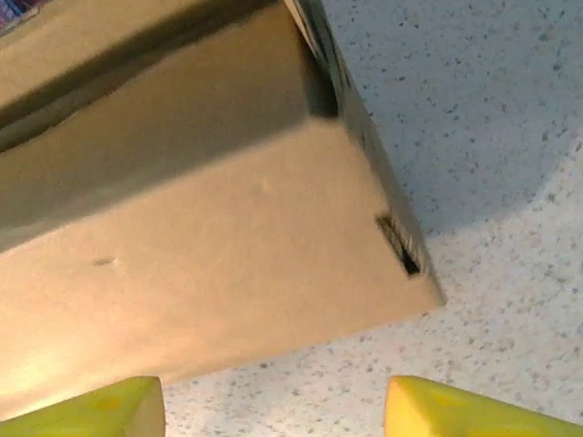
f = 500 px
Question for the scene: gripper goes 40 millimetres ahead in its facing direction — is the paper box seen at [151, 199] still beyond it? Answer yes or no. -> Yes.
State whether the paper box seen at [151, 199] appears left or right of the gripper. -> Left.
